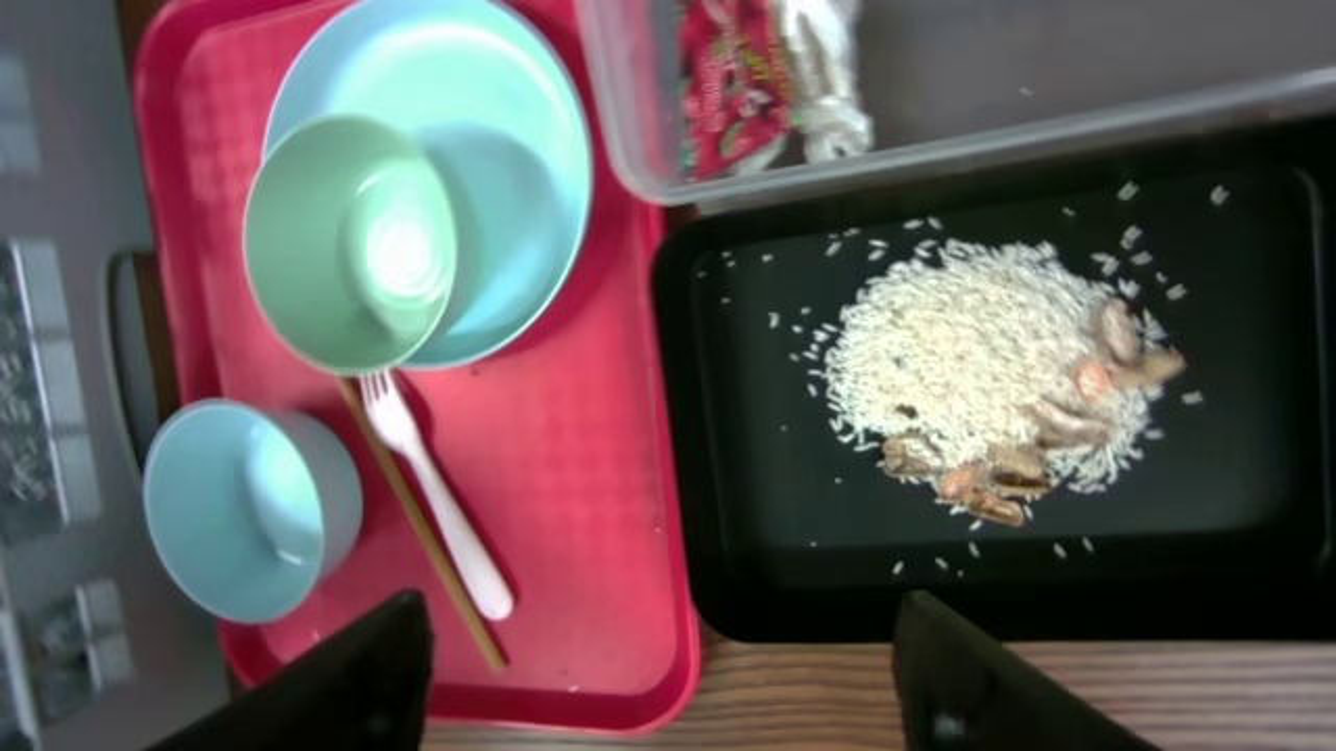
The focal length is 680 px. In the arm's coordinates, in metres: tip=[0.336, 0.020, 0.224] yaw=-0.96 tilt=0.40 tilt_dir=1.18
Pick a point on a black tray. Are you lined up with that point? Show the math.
Black tray: pixel (1207, 528)
Going straight down, the gripper lands at: (774, 402)
Offset right in the picture ~ 0.180 m
Offset up in the picture ~ -0.047 m
Picture right, in the arm's axes = (cos(yaw), sin(yaw)) = (cos(-0.96), sin(-0.96)) = (0.574, -0.819)
Picture up, in the arm's axes = (-sin(yaw), cos(yaw)) = (0.819, 0.574)
Move = offset right * picture right + offset up * picture up = 0.180 * (0.574, -0.819) + (-0.047) * (0.819, 0.574) = (0.065, -0.174) m
Goal = tip + move = (0.336, 0.020) + (0.065, -0.174) = (0.401, -0.154) m
Distance to move = sqrt(0.065**2 + (-0.174)**2) = 0.186 m
Lined up (within 0.02 m)? 0.186 >= 0.02, so no
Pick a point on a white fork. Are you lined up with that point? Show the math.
White fork: pixel (387, 409)
Going straight down, the gripper lands at: (774, 402)
Offset right in the picture ~ -0.206 m
Offset up in the picture ~ -0.011 m
Picture right, in the arm's axes = (cos(yaw), sin(yaw)) = (cos(-0.96), sin(-0.96)) = (0.574, -0.819)
Picture up, in the arm's axes = (-sin(yaw), cos(yaw)) = (0.819, 0.574)
Move = offset right * picture right + offset up * picture up = -0.206 * (0.574, -0.819) + (-0.011) * (0.819, 0.574) = (-0.127, 0.162) m
Goal = tip + move = (0.336, 0.020) + (-0.127, 0.162) = (0.209, 0.182) m
Distance to move = sqrt((-0.127)**2 + 0.162**2) = 0.206 m
Lined up (within 0.02 m)? 0.206 >= 0.02, so no
